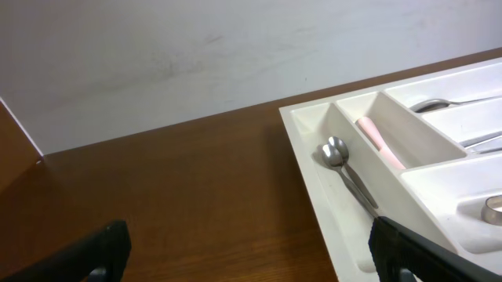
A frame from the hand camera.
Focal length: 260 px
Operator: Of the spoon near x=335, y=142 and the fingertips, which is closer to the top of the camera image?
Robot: the spoon near x=335, y=142
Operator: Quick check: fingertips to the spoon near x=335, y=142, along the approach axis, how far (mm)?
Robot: 266
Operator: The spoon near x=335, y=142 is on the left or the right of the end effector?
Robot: right
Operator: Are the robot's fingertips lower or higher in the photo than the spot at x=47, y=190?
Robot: lower
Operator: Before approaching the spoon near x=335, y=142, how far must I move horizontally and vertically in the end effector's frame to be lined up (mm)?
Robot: 122 to the right, then 93 down
